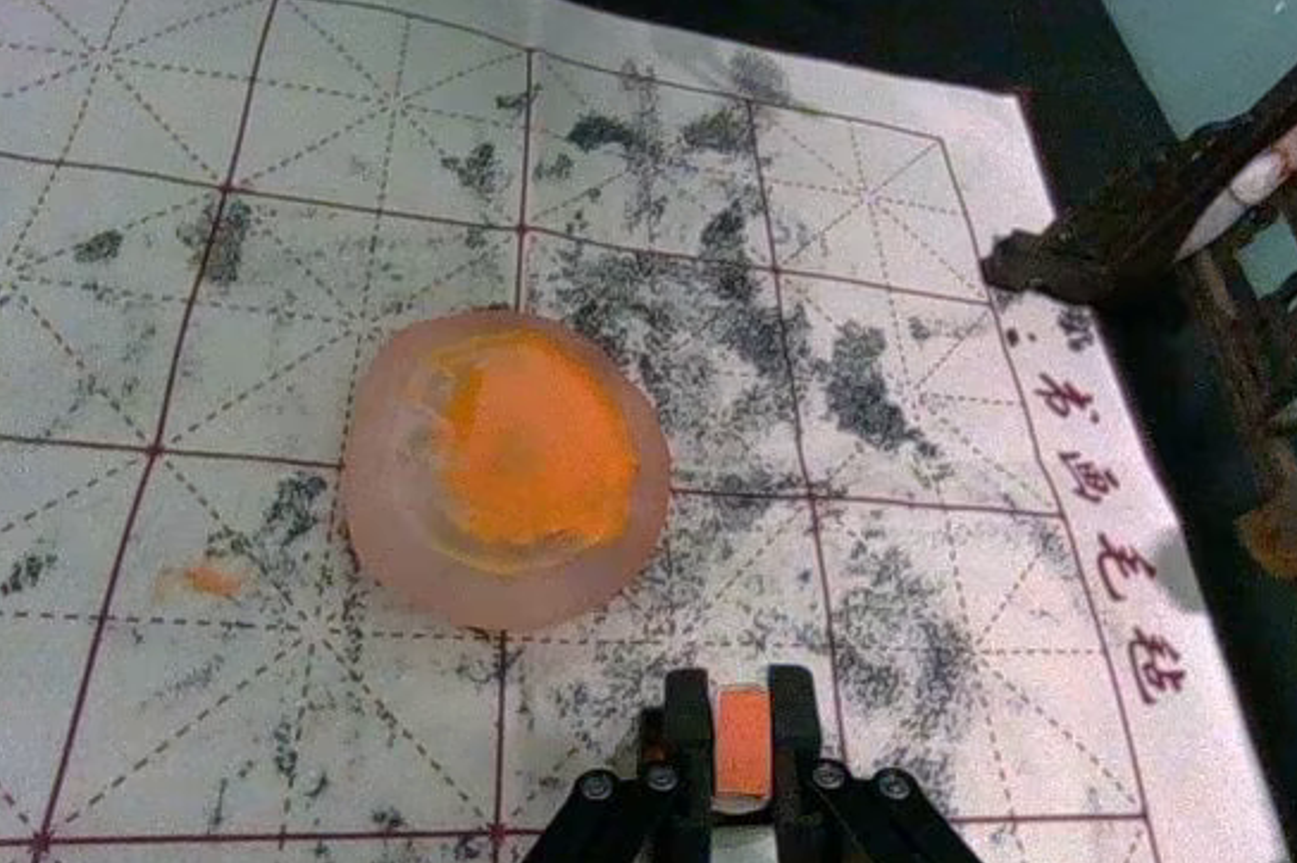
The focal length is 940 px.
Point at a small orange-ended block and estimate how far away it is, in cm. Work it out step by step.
Pixel: (742, 718)
Opposite edges: (742, 687), (742, 795)
Apparent size = 795 - 687 = 108 px
Real size ≈ 1.7 cm
Distance from the camera = focal length × real size / apparent size = 940 × 1.7 / 108 = 14.8 cm
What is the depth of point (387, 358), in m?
0.282
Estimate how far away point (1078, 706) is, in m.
0.298
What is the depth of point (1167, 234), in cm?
36.2
